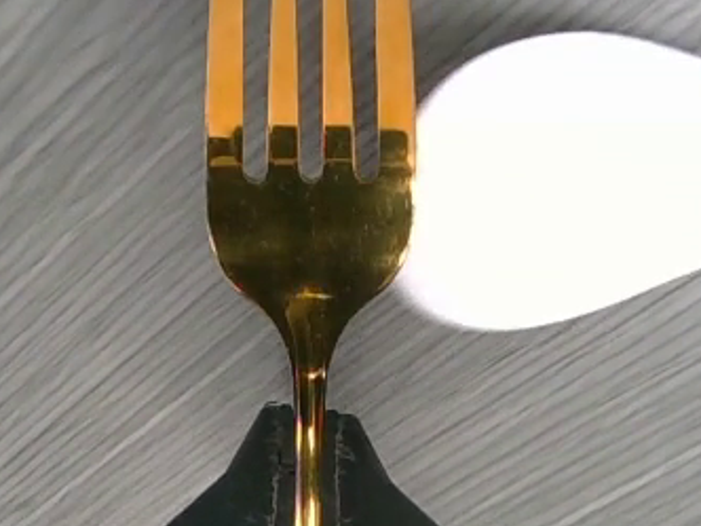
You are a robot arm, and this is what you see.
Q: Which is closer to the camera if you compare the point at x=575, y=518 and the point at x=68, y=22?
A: The point at x=68, y=22.
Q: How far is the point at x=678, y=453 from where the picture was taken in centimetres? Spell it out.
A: Sixteen centimetres.
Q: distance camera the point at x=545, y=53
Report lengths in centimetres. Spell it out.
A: Twelve centimetres.
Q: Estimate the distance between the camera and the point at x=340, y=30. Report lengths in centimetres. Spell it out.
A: Eleven centimetres.
